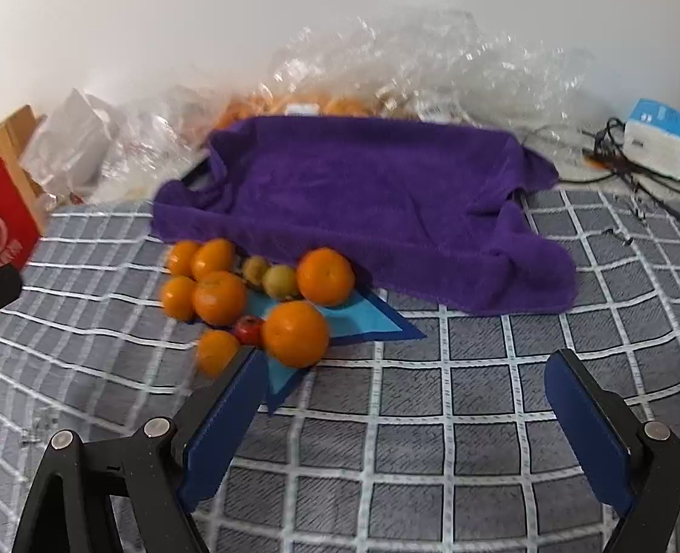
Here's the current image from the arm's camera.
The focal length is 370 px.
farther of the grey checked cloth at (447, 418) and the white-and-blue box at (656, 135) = white-and-blue box
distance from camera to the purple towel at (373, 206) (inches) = 13.3
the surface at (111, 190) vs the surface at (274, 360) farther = surface at (111, 190)
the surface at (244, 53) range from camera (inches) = 20.5
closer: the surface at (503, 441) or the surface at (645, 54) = surface at (503, 441)
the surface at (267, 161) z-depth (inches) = 16.9
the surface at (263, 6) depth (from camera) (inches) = 18.2
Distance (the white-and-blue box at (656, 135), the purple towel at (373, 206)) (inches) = 14.1
